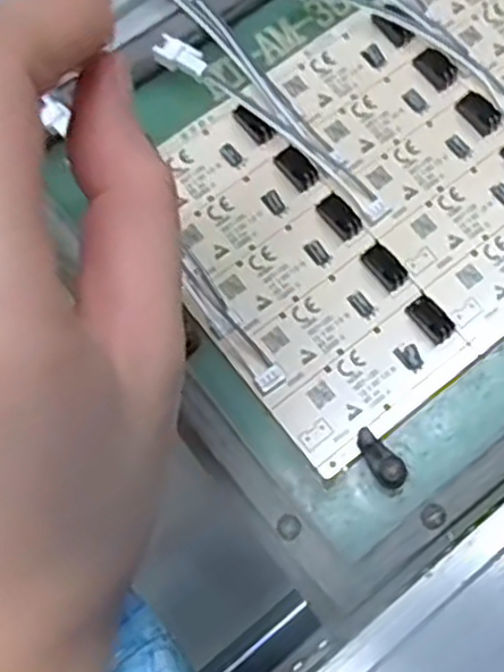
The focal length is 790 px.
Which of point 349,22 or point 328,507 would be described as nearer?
point 328,507

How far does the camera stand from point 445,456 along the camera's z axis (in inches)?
9.78

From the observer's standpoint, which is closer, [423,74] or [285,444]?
[285,444]

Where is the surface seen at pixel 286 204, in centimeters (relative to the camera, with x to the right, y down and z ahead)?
(1.3, -4.6, 28.0)

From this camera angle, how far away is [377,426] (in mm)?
255

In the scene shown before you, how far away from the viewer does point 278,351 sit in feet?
0.87

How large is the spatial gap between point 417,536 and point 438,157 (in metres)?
0.13

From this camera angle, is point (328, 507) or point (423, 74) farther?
point (423, 74)

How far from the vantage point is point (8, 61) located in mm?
124

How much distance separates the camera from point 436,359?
0.847ft

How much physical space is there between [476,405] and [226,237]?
0.340 ft

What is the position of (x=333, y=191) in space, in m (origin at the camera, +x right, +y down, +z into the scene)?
(0.029, -0.051, 0.277)

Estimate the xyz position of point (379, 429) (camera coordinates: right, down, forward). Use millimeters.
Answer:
(42, 31, 254)

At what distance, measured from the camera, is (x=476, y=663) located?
0.22 metres

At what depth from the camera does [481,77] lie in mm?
281

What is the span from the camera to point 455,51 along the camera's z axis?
11.24 inches

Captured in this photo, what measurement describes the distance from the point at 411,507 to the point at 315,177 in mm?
119

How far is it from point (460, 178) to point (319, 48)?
7.5cm

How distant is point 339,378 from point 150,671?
110mm

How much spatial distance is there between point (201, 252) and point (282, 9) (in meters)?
0.10

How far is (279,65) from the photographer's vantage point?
29.7 centimetres
